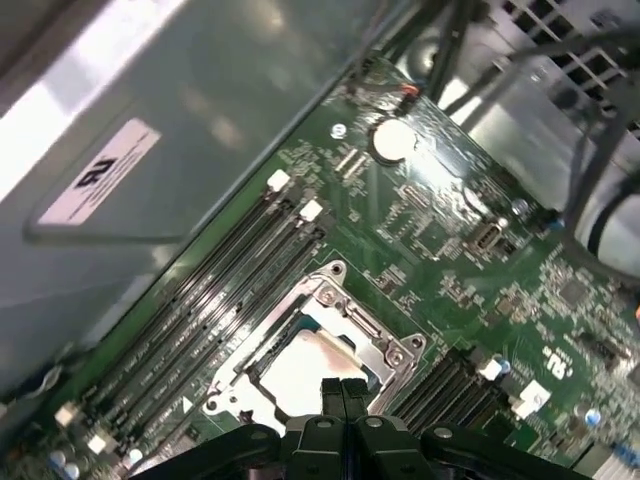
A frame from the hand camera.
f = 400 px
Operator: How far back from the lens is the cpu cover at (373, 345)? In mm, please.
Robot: 199 millimetres
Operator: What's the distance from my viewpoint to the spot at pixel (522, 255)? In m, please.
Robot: 0.205 metres
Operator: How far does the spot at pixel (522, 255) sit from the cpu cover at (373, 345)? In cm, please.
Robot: 9.0 centimetres
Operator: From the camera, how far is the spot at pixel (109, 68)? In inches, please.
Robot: 2.0 inches
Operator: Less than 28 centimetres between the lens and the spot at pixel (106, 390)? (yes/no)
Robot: yes
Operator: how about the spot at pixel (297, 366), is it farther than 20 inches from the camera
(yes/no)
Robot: no
